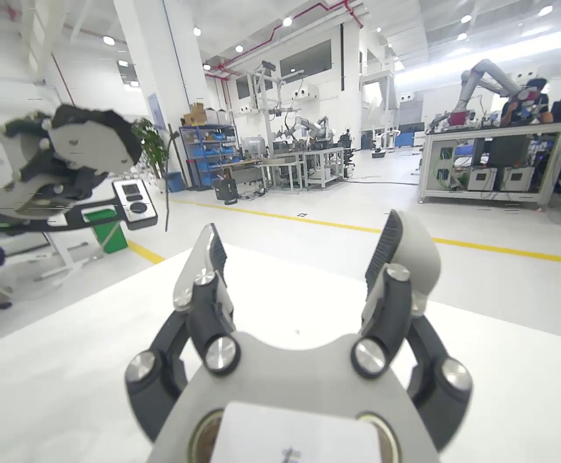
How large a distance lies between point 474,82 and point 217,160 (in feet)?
15.510

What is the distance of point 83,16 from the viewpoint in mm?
3927

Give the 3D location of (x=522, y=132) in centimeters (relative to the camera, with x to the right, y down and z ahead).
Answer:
(250.9, -93.6, 217.6)

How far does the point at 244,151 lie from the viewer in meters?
4.341

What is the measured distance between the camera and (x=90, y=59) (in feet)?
15.483

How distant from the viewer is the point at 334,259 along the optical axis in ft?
5.683

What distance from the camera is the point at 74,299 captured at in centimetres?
151.4

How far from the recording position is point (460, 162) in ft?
9.152

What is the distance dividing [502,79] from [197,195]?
17.560 feet

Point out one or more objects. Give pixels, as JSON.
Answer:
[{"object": "tie", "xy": [167, 210]}]

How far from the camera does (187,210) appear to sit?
11.259 ft

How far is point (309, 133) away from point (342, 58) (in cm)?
364.5

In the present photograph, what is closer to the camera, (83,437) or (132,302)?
(83,437)

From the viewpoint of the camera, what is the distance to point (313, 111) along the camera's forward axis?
6288 mm

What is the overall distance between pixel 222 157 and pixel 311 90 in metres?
3.588

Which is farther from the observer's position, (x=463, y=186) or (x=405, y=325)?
(x=463, y=186)

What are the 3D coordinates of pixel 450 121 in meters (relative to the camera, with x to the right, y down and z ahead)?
(2.054, -1.274, 2.625)

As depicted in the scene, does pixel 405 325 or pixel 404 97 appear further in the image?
pixel 404 97
